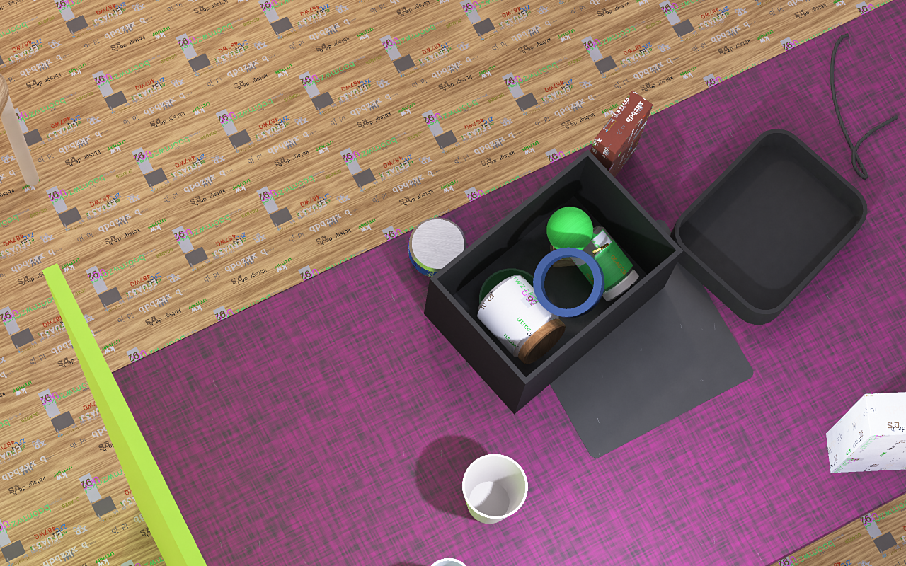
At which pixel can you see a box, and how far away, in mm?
(621, 133), 2971 mm

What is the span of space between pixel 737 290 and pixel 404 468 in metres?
0.565

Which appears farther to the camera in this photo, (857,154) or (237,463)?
(857,154)

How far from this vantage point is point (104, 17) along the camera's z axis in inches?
163.93

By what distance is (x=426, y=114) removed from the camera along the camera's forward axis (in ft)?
13.593

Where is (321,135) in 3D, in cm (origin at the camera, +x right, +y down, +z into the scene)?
(-25.9, -29.1, 411.6)

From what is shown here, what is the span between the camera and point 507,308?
116.30 inches

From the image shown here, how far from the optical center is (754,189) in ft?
10.348

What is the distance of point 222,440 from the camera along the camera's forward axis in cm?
299.0

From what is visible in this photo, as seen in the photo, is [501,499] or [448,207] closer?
[501,499]

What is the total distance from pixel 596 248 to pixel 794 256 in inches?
12.74

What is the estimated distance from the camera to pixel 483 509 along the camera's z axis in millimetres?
2979

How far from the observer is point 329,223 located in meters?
4.062

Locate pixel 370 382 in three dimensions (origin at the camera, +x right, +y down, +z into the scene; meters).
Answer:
(-0.120, 0.144, 3.030)

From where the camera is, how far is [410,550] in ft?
9.708

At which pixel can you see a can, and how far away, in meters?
(435, 245), 3.063 meters

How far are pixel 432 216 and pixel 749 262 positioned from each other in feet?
3.542

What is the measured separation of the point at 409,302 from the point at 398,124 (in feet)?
3.668

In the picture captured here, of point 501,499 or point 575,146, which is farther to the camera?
point 575,146
